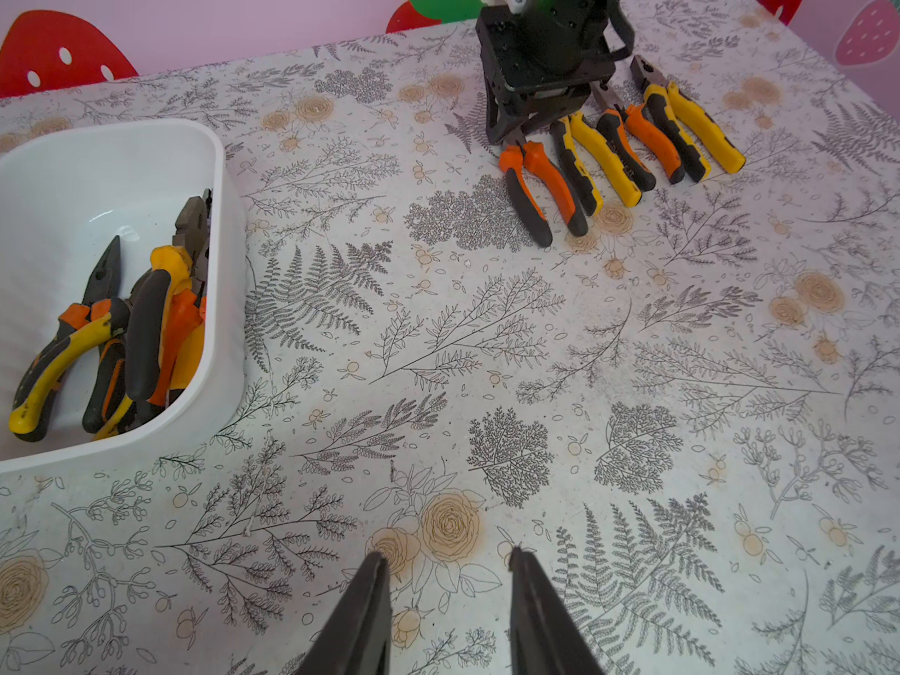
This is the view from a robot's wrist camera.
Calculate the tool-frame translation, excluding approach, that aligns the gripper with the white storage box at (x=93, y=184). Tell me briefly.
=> You'd move 29 cm to the left and 6 cm up.
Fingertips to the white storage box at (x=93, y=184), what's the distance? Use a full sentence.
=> The gap from the gripper tips to the white storage box at (x=93, y=184) is around 39 cm.
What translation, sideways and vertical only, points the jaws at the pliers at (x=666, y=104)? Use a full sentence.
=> Getting the TCP in line with the pliers at (x=666, y=104) takes 21 cm to the right and 12 cm up.
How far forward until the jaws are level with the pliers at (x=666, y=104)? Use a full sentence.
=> The pliers at (x=666, y=104) lie ahead of the gripper tips, along the gripper axis, by 38 cm.
